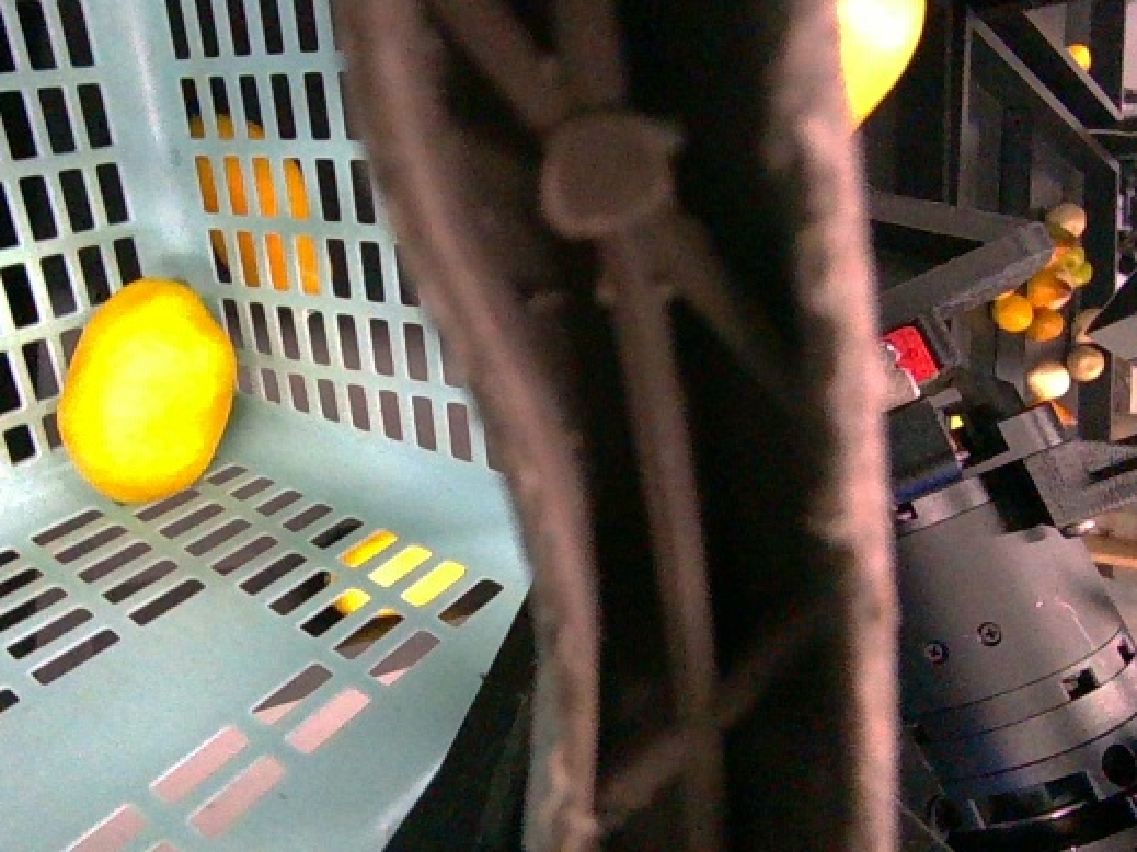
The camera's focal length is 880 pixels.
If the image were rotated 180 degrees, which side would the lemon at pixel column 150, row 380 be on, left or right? right
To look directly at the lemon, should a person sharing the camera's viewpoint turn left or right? left
